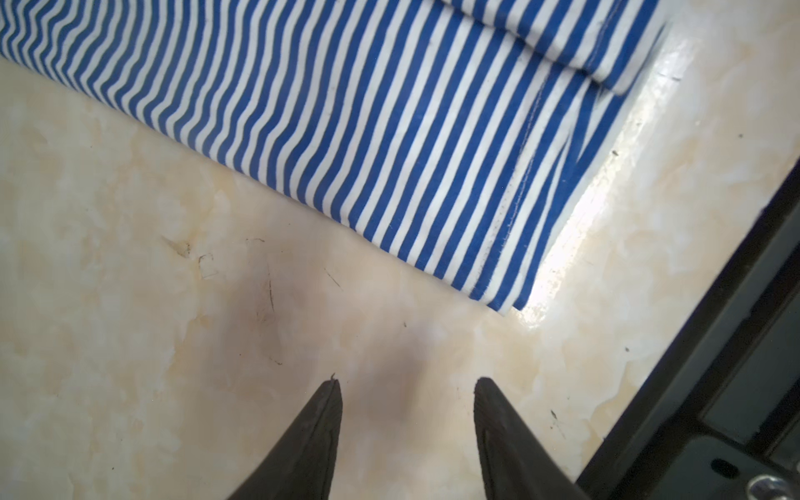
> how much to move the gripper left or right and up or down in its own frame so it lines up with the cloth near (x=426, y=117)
Right by 0.5 in, up by 3.0 in.
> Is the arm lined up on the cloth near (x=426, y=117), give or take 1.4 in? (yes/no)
No.
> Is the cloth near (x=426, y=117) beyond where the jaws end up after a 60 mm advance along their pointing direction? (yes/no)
Yes.
